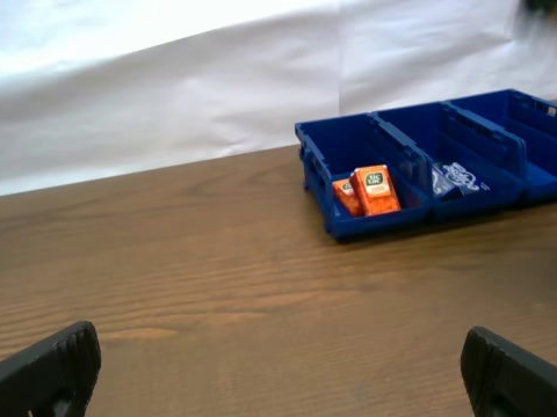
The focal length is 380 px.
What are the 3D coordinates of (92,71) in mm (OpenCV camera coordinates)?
(-261, -193, 520)

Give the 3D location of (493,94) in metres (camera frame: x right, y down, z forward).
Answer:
(0.284, -0.151, 0.497)

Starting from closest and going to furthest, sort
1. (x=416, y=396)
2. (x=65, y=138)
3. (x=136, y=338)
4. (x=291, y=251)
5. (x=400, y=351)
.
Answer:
(x=416, y=396)
(x=400, y=351)
(x=136, y=338)
(x=291, y=251)
(x=65, y=138)

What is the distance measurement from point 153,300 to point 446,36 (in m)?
0.57

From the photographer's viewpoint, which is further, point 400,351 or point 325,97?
point 325,97

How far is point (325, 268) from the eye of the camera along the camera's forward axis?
36.7 cm

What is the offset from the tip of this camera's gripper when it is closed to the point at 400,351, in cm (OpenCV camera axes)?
(9.2, 7.0, 18.3)

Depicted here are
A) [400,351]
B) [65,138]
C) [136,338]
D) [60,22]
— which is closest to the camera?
[400,351]

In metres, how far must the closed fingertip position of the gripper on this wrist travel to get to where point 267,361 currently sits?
0.20

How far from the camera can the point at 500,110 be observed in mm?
508

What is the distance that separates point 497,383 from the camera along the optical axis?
0.248 ft

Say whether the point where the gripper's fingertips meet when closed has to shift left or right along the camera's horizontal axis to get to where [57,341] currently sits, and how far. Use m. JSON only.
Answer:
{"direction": "left", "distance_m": 0.049}

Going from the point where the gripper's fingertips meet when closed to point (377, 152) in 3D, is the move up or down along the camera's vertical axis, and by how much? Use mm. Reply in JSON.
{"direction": "up", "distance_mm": 104}

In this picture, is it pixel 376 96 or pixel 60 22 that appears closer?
pixel 60 22

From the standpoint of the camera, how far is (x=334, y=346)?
0.29 meters

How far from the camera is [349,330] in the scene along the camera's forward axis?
300 mm

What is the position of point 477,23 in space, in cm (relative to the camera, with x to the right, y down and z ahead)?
(30.8, -28.6, 58.2)

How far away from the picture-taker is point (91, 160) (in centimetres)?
58.7

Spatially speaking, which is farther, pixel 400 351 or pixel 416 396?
pixel 400 351

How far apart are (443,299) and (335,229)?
11.5 cm

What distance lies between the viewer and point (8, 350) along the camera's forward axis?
12.50 inches

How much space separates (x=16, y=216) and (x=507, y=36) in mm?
795

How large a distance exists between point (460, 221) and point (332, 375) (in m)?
0.23

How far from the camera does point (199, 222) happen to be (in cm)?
46.0

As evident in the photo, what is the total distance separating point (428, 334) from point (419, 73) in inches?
18.09

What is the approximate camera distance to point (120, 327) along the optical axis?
32.8cm

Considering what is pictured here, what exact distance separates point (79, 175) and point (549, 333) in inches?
24.66
